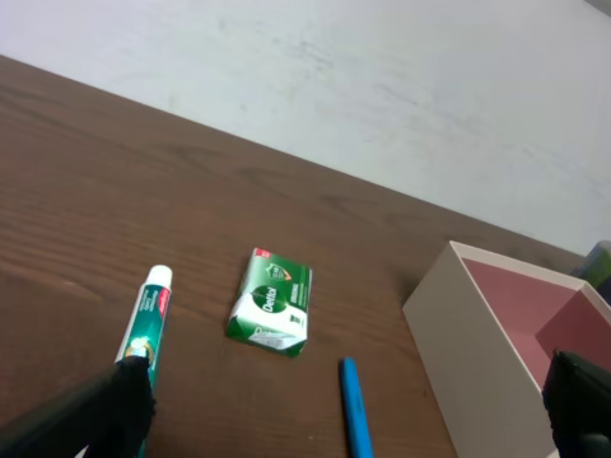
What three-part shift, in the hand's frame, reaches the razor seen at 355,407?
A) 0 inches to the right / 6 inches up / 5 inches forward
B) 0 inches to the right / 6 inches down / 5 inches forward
B
